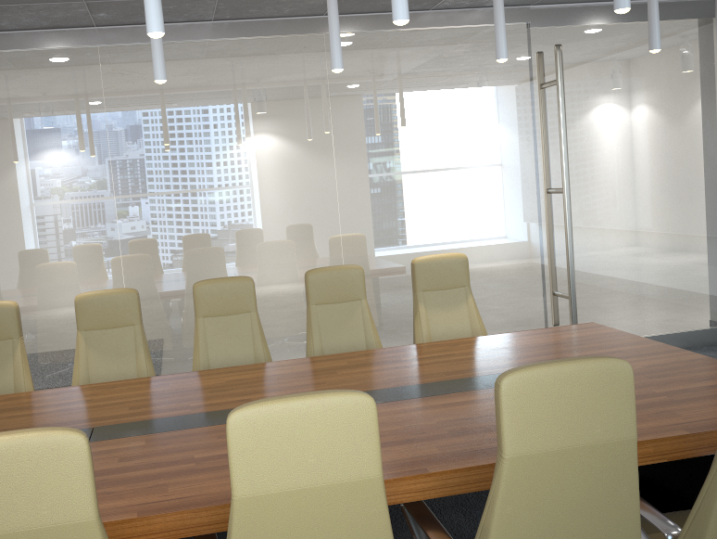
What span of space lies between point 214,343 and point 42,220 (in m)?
2.43

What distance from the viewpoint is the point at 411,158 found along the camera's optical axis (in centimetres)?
773

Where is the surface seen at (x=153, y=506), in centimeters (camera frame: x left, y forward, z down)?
(74, 294, 85)

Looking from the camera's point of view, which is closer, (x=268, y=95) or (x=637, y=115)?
(x=268, y=95)

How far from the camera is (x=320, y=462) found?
2.34 m

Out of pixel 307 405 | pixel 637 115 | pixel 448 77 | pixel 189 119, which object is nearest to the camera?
pixel 307 405

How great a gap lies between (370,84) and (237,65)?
123 cm

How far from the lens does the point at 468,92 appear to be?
7803mm

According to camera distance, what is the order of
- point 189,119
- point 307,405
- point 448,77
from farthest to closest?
1. point 448,77
2. point 189,119
3. point 307,405

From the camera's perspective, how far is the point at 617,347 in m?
4.91

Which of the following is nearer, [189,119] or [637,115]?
[189,119]

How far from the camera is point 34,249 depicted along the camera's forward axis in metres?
7.05

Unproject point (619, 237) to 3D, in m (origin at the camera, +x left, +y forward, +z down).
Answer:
(-2.60, 8.32, -0.32)

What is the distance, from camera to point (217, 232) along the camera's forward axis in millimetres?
7391

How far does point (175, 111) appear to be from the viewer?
722 centimetres

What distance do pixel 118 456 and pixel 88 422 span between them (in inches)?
26.5

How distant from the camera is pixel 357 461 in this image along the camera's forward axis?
236 centimetres

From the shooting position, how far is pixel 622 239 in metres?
8.33

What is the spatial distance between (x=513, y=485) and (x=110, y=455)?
1896mm

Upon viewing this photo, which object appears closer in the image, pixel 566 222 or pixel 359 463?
pixel 359 463

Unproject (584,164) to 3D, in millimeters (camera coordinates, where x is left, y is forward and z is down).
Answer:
(-2223, 8163, -1030)

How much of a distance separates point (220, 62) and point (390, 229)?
2177 mm

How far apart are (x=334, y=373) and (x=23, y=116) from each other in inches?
156
